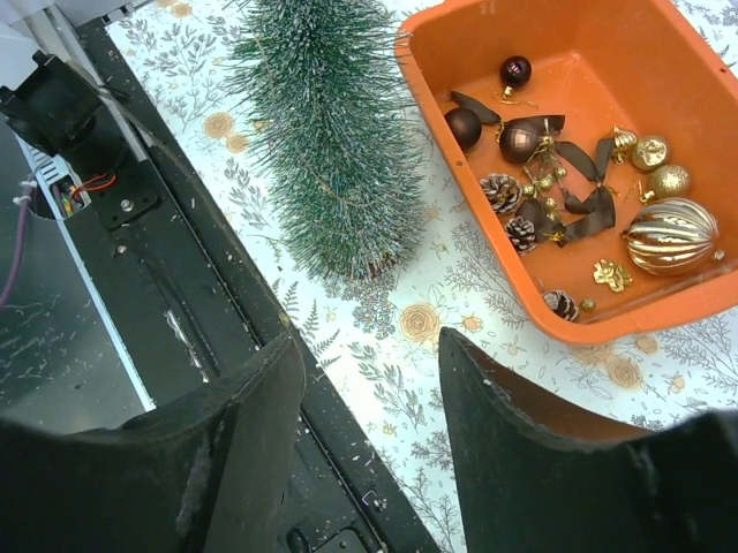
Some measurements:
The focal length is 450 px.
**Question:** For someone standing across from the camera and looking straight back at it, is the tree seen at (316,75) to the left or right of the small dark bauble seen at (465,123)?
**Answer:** Right

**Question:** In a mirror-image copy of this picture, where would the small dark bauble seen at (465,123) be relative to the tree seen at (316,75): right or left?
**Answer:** Left

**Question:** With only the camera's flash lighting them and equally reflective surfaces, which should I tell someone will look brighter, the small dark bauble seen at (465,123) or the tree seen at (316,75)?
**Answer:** The tree

